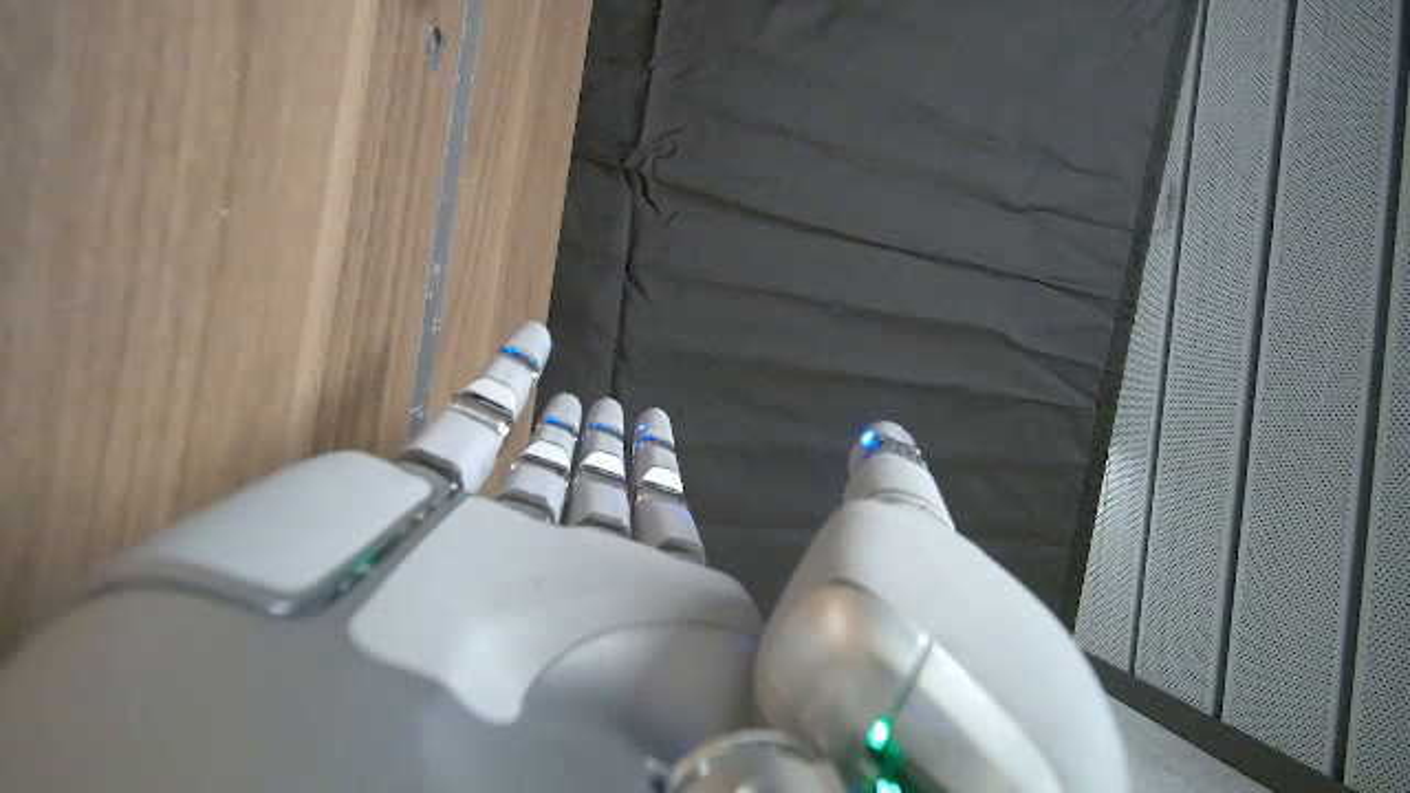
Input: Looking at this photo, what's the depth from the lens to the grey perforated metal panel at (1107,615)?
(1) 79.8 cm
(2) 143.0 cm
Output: 2
